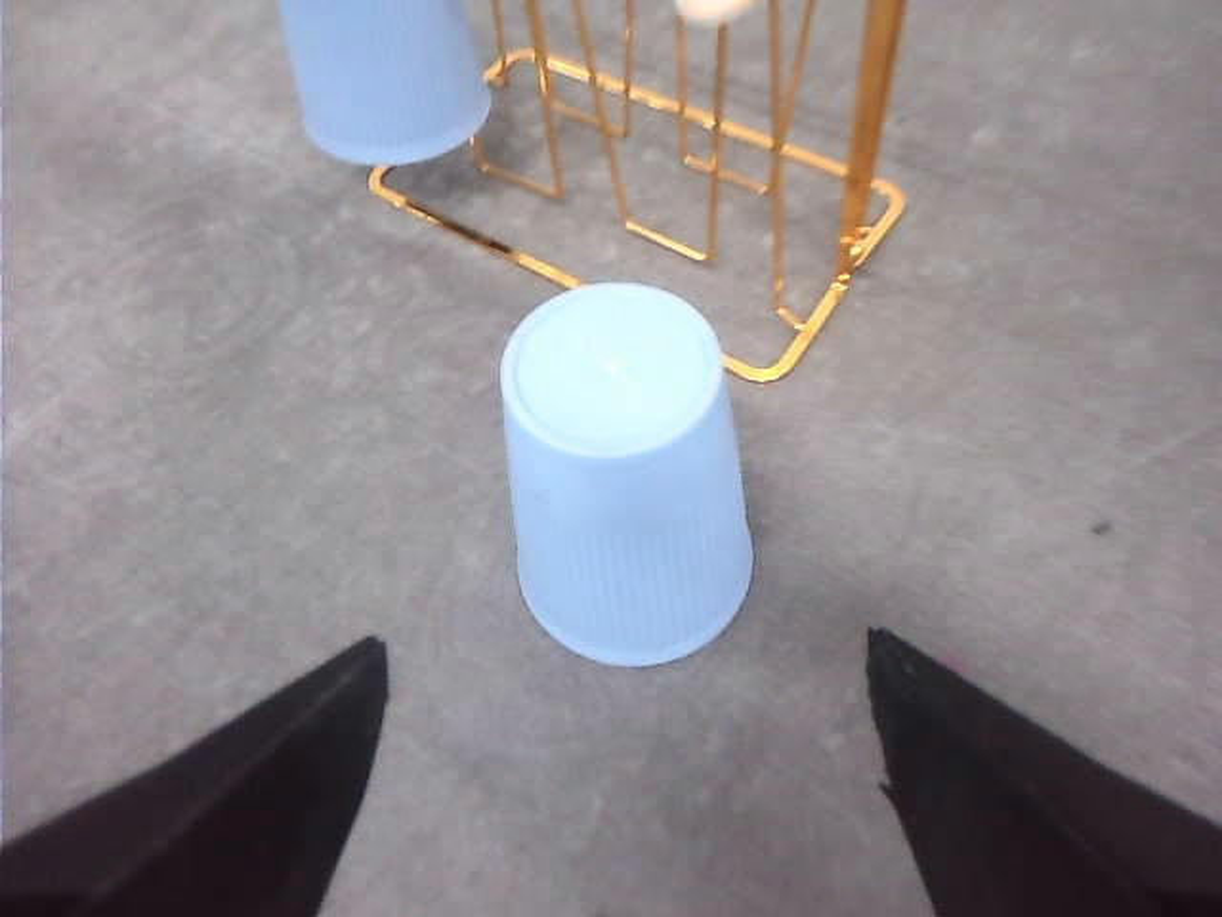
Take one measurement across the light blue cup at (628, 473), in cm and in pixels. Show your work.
Real size ≈ 6.4 cm
Opposite edges: (511, 485), (737, 463)
Size in pixels = √((737 - 511)² + (485 - 463)²) = 227 px
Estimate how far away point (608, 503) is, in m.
0.22
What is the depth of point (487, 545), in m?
0.31
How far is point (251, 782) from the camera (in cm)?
8.6
